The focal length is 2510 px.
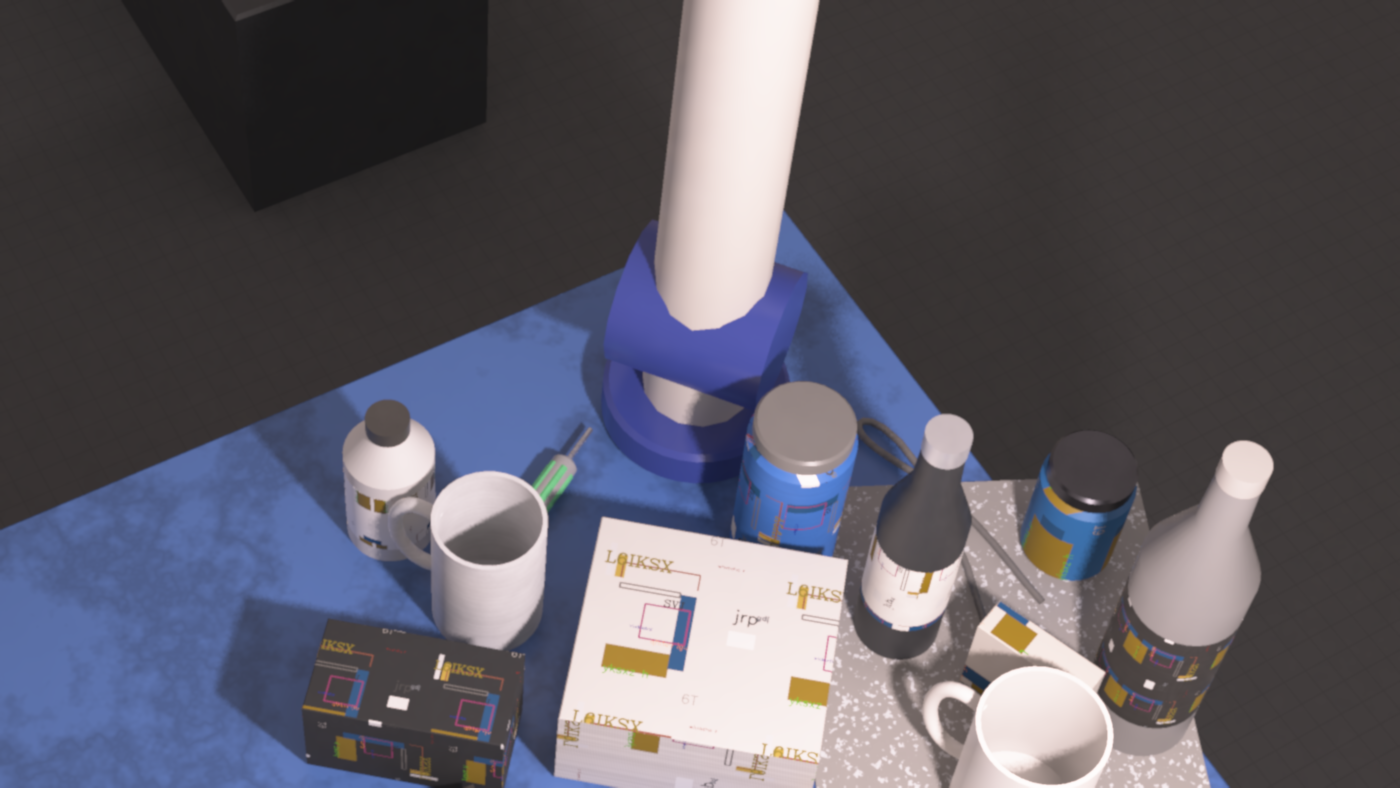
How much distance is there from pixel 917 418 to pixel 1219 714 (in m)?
0.862

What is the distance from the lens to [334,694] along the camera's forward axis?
1.596m

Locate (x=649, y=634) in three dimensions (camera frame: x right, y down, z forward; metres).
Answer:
(-0.033, 0.156, 1.631)

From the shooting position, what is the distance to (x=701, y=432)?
1786 millimetres

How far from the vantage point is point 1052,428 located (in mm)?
2759

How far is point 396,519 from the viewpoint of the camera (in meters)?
1.682

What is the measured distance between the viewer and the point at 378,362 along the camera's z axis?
2738 millimetres

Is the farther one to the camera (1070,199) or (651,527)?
(1070,199)

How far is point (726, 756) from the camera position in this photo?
5.240 feet

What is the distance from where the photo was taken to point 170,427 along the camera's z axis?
8.751ft

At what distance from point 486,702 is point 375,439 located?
7.53 inches

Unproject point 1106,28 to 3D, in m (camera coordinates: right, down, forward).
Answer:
(0.505, -0.454, 3.121)

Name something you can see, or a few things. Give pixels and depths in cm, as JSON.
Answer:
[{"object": "box", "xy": [412, 707], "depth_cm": 159.5}]

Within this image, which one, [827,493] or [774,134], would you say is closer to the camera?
[774,134]

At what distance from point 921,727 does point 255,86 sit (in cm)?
128.7

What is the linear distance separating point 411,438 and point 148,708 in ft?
0.817

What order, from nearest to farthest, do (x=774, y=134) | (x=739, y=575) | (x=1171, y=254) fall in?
(x=774, y=134) → (x=739, y=575) → (x=1171, y=254)

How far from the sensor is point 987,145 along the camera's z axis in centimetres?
299.2
